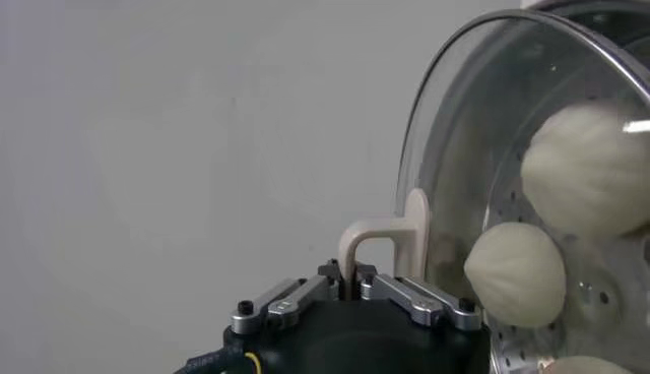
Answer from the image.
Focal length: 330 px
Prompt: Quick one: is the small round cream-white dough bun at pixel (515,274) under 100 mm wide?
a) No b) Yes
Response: b) Yes

